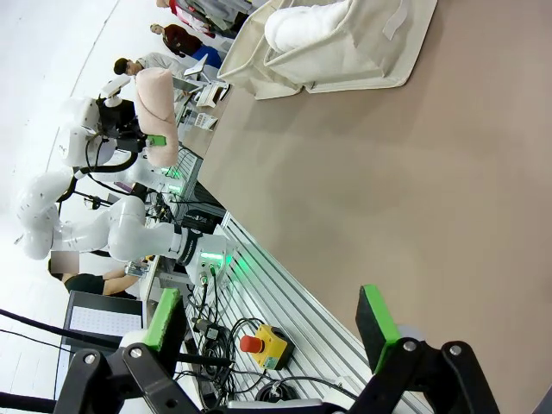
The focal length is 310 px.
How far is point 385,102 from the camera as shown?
0.421 metres

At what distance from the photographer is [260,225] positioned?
62.2 cm

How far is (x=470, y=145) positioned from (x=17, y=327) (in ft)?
13.867

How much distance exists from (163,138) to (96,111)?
178 millimetres

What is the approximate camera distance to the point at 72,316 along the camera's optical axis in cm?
103.1

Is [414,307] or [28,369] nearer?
[414,307]

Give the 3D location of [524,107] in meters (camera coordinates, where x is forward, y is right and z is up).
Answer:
(0.234, 0.253, 0.108)

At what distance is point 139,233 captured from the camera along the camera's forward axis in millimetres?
889

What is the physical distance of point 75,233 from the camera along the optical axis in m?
0.807

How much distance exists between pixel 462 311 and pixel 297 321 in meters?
0.456

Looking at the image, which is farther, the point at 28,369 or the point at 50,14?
the point at 50,14

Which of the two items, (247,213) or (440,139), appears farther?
(247,213)

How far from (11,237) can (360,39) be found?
5.551m

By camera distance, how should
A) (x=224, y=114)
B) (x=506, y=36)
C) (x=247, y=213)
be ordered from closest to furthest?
(x=506, y=36) → (x=247, y=213) → (x=224, y=114)

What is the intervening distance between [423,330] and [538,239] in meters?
0.143

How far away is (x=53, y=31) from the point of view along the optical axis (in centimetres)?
371.0

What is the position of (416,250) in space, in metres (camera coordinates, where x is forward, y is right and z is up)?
(0.314, 0.150, -0.040)

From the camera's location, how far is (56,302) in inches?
136.31

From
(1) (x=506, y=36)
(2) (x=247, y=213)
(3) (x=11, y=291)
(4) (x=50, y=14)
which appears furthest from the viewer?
(4) (x=50, y=14)

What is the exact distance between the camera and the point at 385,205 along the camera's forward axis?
37.0 cm

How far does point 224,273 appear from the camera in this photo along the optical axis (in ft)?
3.397

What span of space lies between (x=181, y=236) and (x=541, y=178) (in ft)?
3.169

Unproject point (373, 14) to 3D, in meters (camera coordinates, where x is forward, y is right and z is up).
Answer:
(0.335, 0.124, 0.258)
